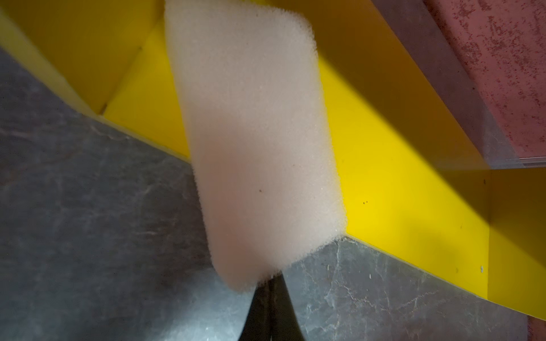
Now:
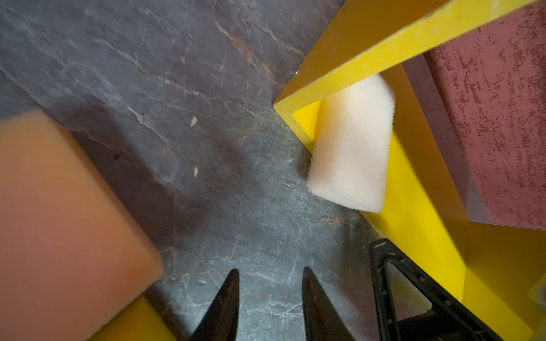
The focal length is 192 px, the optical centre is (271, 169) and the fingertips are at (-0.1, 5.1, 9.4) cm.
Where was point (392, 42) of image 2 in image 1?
out of view
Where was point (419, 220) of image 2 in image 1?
[409, 202]
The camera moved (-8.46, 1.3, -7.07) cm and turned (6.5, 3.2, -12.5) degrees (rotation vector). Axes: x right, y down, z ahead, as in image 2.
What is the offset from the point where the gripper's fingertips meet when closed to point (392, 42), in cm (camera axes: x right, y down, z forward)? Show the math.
Match in image 1: out of view, so can't triangulate
Estimated depth ≈ 8.0 cm
Right of the camera ≈ 5.1 cm
Down from the camera ≈ -5.0 cm
Offset = (right, down, depth) - fingertips = (5.1, -5.0, 8.0) - (-0.1, 5.1, 9.4) = (5.2, -10.1, -1.4) cm
Between the fingers? no
